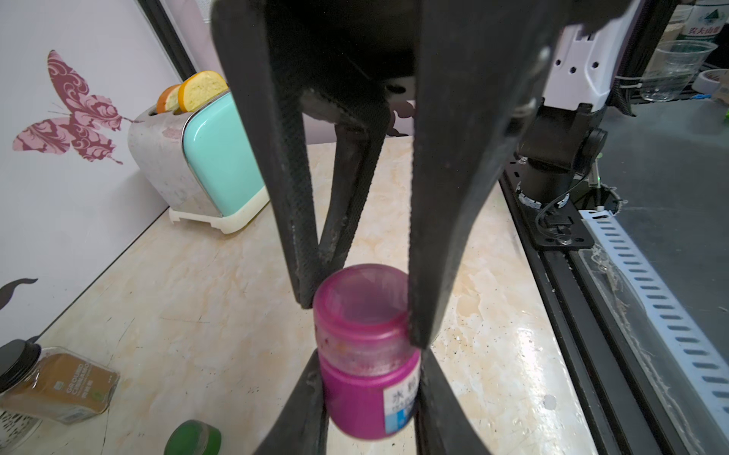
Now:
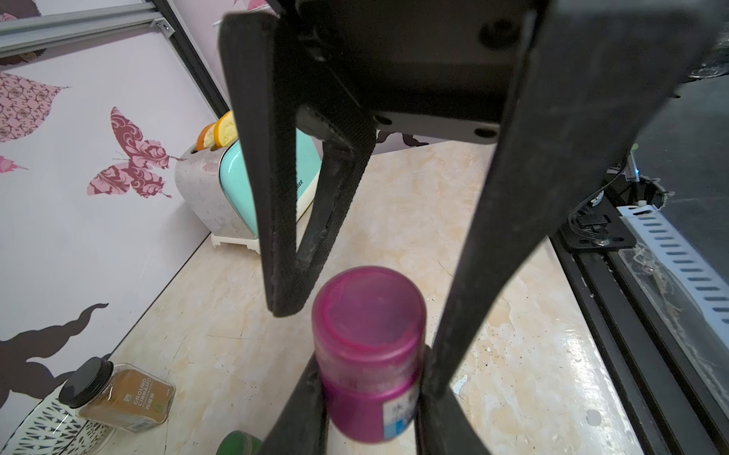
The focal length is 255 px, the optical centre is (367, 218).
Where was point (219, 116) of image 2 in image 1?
[184, 77]
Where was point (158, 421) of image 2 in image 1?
[96, 411]
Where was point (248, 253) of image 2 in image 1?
[211, 231]
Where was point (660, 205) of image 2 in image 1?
[615, 211]
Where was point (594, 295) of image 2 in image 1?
[555, 290]
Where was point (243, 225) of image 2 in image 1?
[208, 201]
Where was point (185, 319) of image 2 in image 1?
[134, 299]
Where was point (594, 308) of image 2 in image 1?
[555, 302]
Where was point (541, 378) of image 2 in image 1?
[505, 365]
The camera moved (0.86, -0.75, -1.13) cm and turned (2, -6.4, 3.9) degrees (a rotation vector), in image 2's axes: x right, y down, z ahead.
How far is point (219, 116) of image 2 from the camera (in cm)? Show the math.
In image 1: (184, 77)
Lens distortion: small, but non-square pixels can throw off triangulation
Depth by eye ≈ 74.3 cm
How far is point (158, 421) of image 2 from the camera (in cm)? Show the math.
In image 1: (96, 411)
Lens distortion: small, but non-square pixels can throw off triangulation
Depth by eye ≈ 31.8 cm
